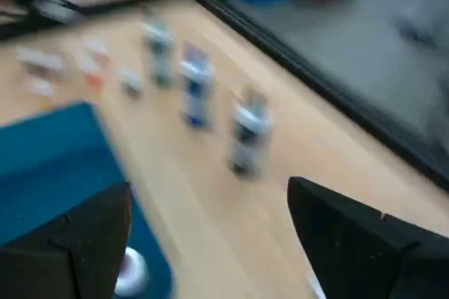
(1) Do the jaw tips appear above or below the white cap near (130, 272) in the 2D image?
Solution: above
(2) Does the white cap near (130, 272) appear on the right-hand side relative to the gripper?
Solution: no
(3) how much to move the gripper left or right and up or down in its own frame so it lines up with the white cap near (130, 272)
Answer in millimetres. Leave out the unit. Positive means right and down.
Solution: [-61, 159]
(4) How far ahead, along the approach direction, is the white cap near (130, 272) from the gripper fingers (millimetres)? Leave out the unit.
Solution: 117
